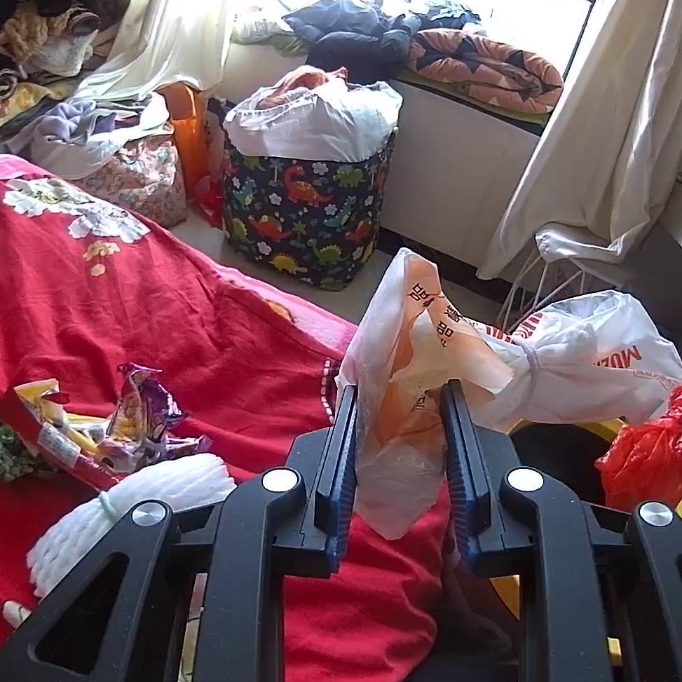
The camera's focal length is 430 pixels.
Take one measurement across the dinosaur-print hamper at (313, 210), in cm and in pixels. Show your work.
Real size ≈ 49.3 cm
Edges: (223, 210), (380, 210)
Size in pixels = 380 - 223 = 157 px
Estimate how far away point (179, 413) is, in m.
0.235
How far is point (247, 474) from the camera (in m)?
0.258
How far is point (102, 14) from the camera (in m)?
1.067
